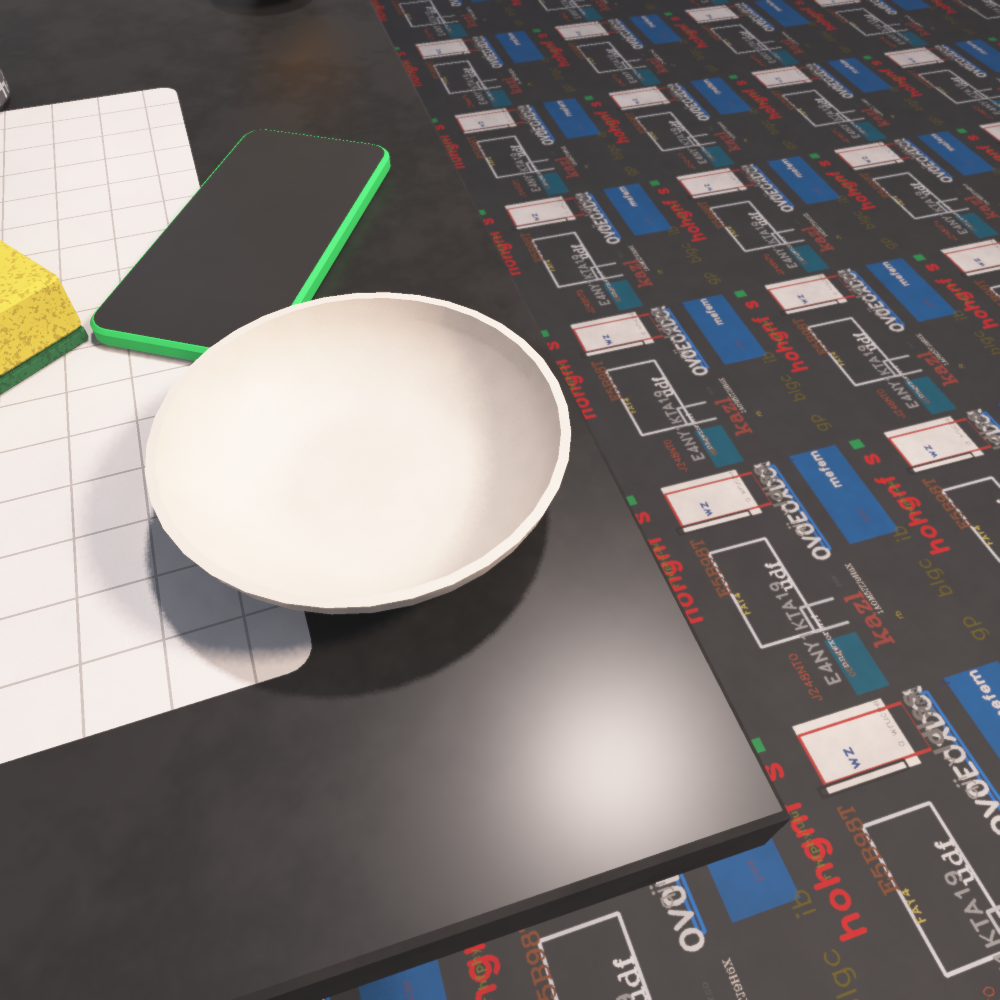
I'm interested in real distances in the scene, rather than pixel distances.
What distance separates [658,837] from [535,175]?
1.736 m

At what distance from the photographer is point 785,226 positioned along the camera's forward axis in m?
1.638

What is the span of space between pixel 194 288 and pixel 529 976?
0.781m

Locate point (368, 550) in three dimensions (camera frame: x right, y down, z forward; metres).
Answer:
(-0.041, 0.016, 0.248)

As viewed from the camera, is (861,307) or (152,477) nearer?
(152,477)

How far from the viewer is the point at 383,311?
283 millimetres

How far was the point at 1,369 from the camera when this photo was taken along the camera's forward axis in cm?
28.8

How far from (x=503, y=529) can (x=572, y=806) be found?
80 mm

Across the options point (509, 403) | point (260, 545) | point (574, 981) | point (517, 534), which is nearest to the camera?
point (517, 534)

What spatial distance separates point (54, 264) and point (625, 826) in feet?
1.045

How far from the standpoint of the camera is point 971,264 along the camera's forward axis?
1.567m

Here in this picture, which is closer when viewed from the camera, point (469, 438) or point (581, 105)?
point (469, 438)

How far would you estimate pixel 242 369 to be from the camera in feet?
0.889

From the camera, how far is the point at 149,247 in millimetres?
335

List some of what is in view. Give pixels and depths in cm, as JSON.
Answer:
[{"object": "phone", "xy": [244, 243], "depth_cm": 33.7}]

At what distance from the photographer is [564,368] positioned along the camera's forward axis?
137.6 centimetres

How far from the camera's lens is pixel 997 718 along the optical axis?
39.36 inches

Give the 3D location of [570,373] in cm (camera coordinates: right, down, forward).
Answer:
(12.1, -21.6, 136.9)
